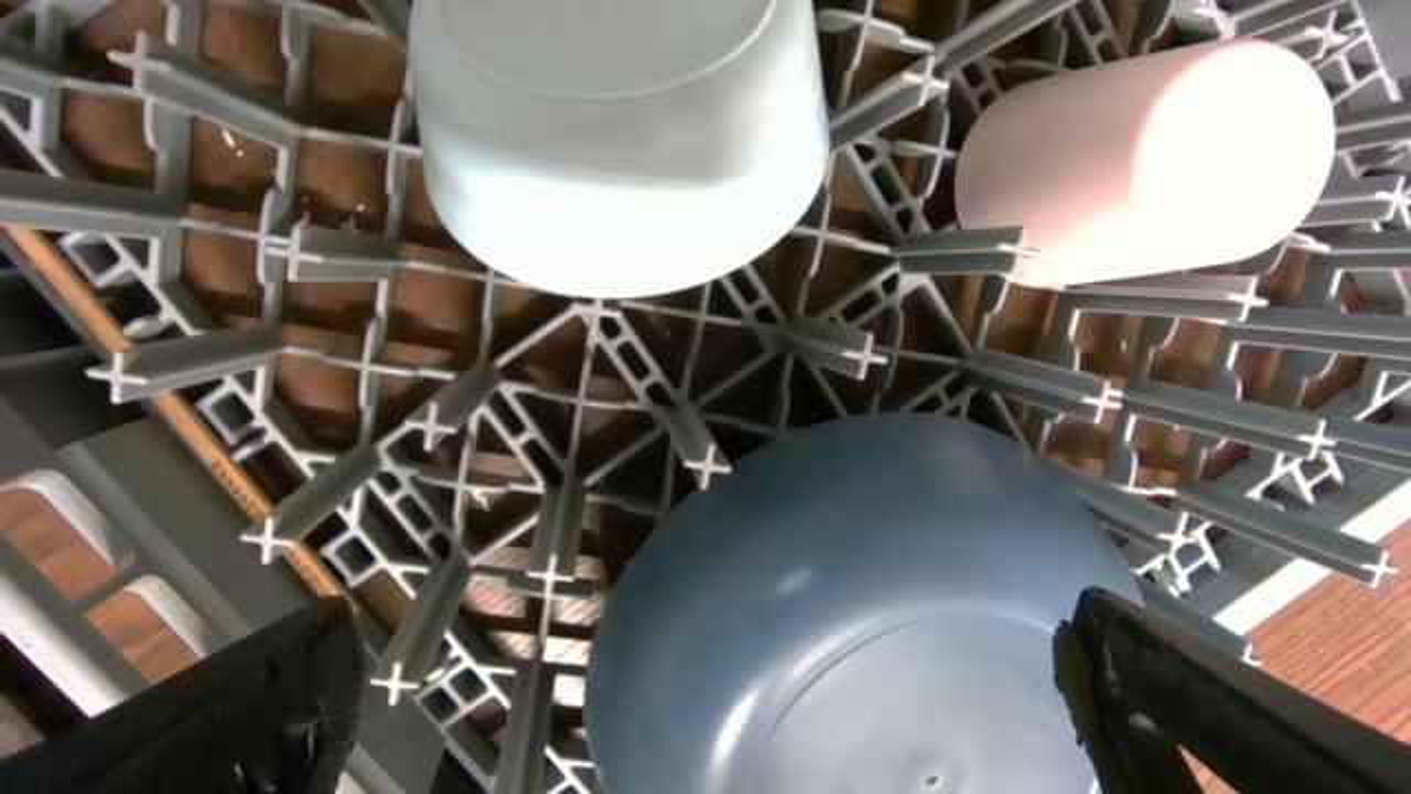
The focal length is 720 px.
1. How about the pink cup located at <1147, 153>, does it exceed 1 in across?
yes
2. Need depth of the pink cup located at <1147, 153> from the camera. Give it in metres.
~0.185 m
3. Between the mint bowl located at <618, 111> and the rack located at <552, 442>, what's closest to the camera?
the mint bowl
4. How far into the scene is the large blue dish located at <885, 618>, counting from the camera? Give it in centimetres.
~19.3 cm
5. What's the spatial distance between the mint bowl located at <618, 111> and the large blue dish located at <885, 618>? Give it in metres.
~0.145 m
